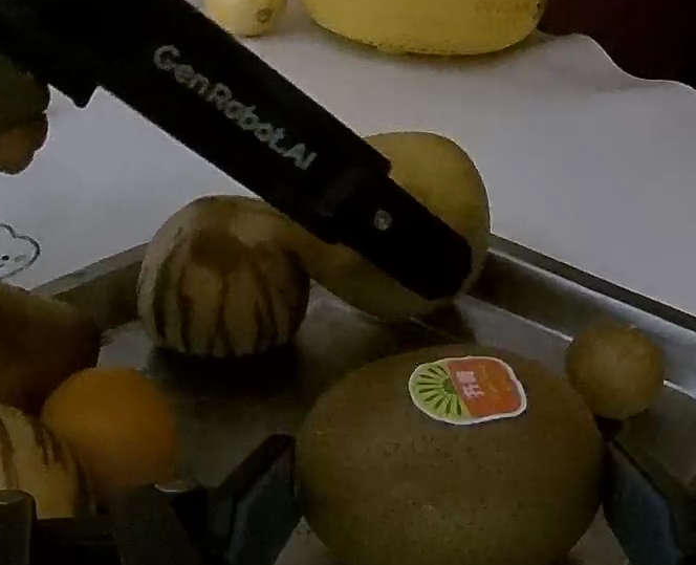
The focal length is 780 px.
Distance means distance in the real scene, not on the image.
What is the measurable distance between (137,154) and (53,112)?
7.3 centimetres

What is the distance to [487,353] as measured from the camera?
0.453 ft

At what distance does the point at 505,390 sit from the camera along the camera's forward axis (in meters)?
0.128

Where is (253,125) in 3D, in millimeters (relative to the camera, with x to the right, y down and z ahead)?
(-16, -26, 130)

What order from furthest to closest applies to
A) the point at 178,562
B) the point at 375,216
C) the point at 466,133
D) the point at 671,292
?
the point at 466,133
the point at 671,292
the point at 375,216
the point at 178,562

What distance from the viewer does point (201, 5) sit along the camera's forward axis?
0.538 meters

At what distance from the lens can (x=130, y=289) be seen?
0.251 metres

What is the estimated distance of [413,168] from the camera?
0.209 m

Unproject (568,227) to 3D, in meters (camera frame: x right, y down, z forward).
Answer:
(0.092, -0.023, 0.320)

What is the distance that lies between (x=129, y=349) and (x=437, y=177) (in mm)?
107

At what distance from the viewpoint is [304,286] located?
229 millimetres

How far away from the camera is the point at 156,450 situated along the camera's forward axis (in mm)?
172

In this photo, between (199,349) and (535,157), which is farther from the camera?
(535,157)

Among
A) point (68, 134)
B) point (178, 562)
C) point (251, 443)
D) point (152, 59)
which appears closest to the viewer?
point (178, 562)

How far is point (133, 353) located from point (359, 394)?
122 mm

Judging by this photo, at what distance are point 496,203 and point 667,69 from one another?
17.65 inches

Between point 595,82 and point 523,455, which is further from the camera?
point 595,82

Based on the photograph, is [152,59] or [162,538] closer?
[162,538]

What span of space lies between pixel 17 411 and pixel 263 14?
392 mm

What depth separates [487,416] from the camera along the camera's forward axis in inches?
4.83

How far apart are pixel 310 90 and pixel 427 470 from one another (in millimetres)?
336

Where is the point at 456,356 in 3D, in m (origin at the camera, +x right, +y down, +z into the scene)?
(0.019, 0.013, 0.137)

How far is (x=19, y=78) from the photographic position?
15.1 centimetres
